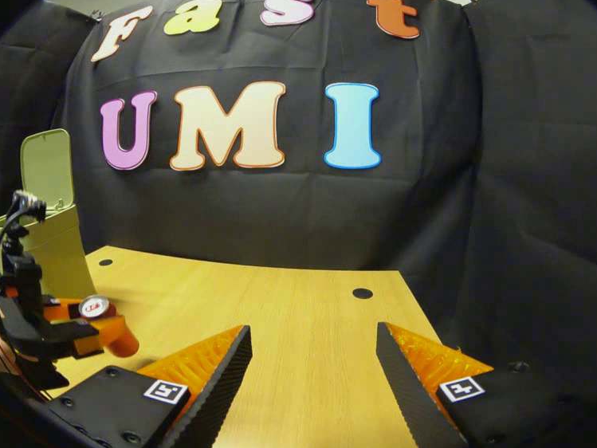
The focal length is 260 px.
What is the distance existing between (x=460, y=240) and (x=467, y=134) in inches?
15.85

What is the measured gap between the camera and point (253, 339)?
459mm

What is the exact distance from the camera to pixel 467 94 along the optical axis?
597 mm

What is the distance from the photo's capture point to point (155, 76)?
634mm

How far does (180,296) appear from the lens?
595 mm

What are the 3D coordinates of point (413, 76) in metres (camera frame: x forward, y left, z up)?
(0.613, -0.357, 0.531)

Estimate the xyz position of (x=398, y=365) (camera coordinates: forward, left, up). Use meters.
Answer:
(0.104, -0.050, -0.083)

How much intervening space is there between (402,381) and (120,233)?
3.341 ft

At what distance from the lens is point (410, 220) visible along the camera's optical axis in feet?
2.419

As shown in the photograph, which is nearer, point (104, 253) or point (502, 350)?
point (502, 350)

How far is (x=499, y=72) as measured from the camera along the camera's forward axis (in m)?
0.478

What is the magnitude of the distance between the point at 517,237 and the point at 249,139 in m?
0.854

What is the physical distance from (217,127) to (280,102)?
208 millimetres

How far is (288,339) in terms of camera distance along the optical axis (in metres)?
0.469

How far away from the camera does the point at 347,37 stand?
600 mm

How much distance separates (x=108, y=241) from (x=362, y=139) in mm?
1029

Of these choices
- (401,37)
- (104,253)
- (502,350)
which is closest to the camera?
(502,350)

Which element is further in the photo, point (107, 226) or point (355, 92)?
point (107, 226)

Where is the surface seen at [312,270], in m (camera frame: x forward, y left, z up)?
(0.786, -0.044, -0.168)

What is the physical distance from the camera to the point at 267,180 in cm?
72.3

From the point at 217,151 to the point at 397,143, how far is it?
1.765 ft

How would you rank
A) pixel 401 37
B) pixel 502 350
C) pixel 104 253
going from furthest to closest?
pixel 104 253, pixel 401 37, pixel 502 350
